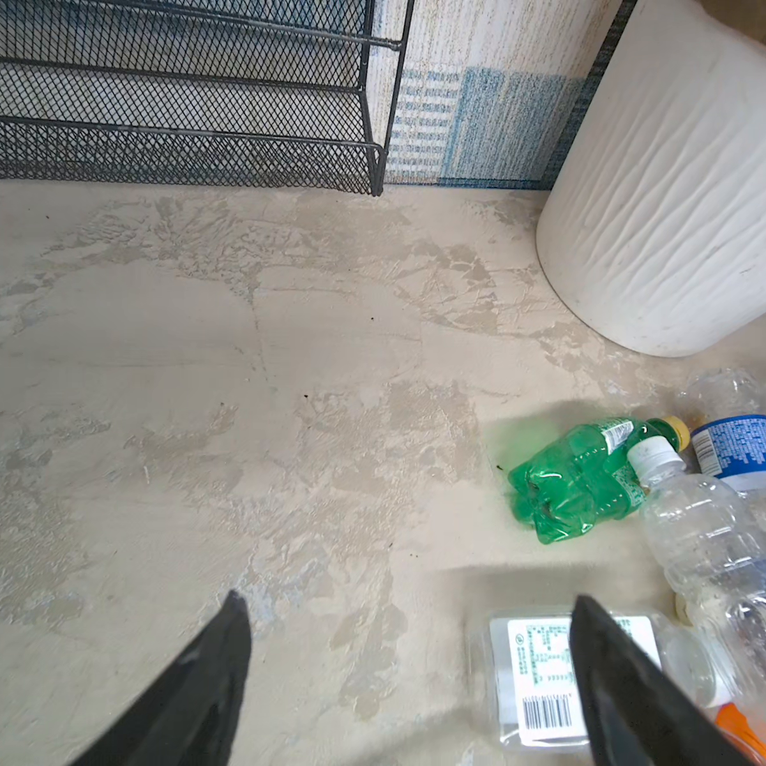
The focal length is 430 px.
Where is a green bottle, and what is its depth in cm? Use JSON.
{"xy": [576, 485], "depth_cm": 28.7}
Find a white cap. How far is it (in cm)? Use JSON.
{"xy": [652, 453], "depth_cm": 30.8}
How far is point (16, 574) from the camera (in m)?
0.25
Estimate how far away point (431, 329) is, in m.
0.38
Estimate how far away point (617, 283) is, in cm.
37.4
